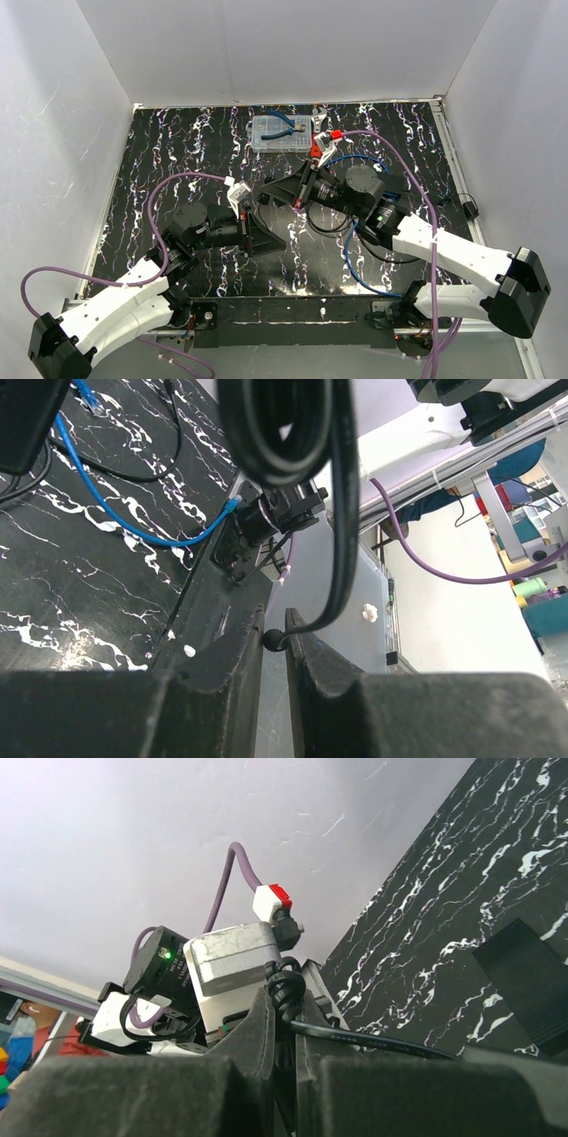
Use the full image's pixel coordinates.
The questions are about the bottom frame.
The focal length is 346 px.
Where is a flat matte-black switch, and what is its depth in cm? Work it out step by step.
Position in the image: (542, 986)
Edge pixels: (513, 1016), (567, 966)
Apparent span = sqrt((567 - 513)^2 + (1016 - 966)^2) = 74 px
Actual span ≈ 6.9 cm
Distance from the camera = focal length * actual span / apparent span = 346 * 6.9 / 74 = 32.3 cm
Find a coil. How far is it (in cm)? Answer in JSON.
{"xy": [285, 986], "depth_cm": 12.2}
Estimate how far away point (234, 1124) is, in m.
0.043
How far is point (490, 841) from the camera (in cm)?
51.4
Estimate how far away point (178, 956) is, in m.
0.245
